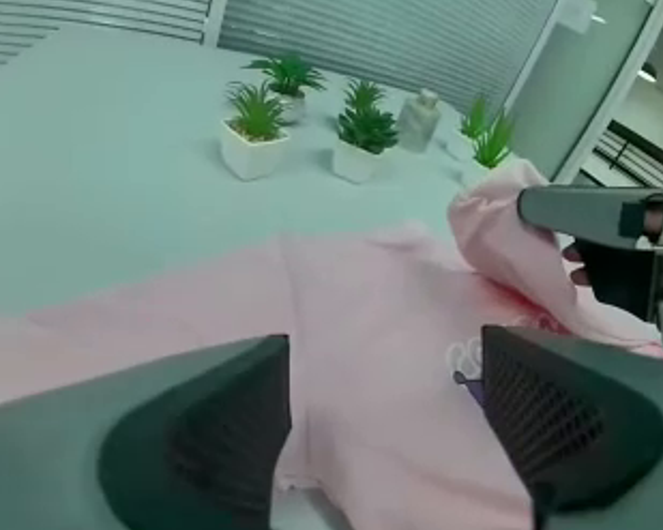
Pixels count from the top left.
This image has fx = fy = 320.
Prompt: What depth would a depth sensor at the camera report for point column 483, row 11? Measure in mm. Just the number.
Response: 746

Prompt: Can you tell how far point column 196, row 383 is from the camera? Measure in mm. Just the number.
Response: 69

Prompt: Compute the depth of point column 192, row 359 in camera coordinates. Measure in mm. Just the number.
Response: 80

